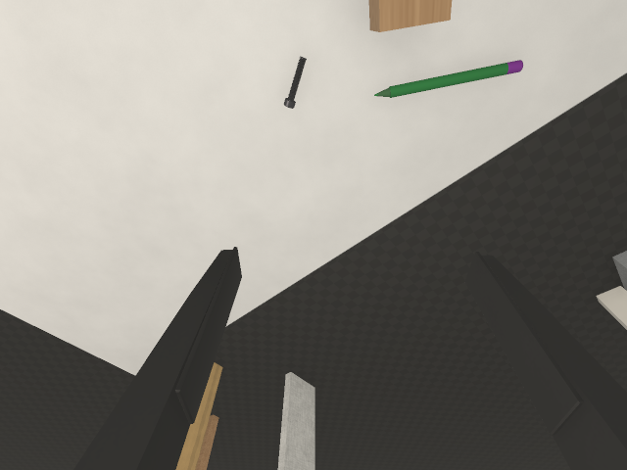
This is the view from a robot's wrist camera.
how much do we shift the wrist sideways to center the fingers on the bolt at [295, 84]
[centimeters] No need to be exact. left: 3
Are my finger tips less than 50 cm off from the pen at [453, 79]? Yep.
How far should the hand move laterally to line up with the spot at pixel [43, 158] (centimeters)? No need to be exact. left: 28
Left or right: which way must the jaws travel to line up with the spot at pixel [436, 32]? right
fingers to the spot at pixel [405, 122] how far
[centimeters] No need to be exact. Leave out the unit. 23
